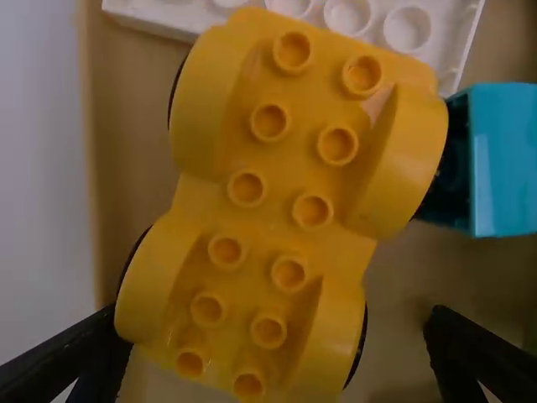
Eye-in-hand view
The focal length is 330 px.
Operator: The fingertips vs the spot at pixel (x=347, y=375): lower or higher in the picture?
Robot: Higher
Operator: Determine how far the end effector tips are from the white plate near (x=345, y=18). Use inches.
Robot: Roughly 3.4 inches
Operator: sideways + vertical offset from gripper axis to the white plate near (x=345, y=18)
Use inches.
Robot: Right: 0.7 inches, up: 3.1 inches
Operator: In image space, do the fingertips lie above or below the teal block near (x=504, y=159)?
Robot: Below
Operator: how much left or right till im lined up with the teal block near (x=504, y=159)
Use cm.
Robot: Right: 4.9 centimetres
